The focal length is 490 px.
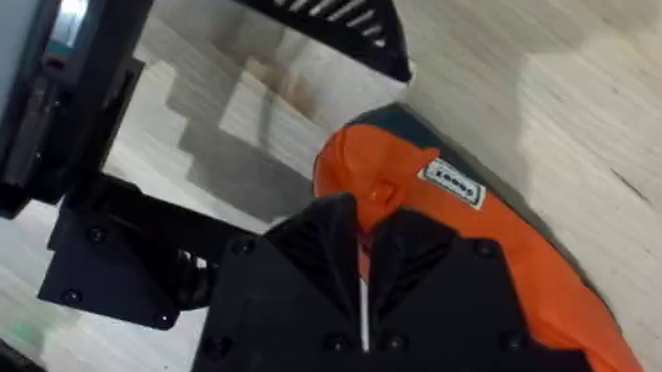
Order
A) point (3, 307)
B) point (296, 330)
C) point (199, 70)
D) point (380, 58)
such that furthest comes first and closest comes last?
point (3, 307)
point (199, 70)
point (380, 58)
point (296, 330)

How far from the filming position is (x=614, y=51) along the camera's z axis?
10.21 inches

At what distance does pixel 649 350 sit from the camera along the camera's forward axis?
30.6cm

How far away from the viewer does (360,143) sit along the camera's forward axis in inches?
8.82

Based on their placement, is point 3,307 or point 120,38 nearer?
point 120,38

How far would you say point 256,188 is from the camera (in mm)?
319

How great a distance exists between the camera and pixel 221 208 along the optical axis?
0.327m

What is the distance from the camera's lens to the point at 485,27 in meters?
0.267

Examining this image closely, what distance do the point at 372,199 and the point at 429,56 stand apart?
11.6 cm

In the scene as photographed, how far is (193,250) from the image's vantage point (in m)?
0.202

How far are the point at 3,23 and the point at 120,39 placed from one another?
0.028m

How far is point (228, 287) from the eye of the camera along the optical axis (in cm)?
15.1

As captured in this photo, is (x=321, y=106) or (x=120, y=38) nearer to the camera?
(x=120, y=38)

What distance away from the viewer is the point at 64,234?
186mm

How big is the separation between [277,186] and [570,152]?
0.180 m

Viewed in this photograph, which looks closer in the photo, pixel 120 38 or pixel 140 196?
pixel 120 38

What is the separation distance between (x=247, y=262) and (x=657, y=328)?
282mm

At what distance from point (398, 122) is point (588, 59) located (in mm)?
111

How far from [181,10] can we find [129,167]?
0.108 m

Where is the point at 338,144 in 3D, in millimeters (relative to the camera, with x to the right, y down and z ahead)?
(4, -19, 225)

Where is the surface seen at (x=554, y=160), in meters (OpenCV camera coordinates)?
(0.133, -0.015, 0.282)

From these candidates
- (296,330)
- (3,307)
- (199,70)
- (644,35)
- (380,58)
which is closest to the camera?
(296,330)

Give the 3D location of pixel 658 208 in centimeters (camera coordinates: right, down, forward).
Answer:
(19.5, 1.4, 28.0)
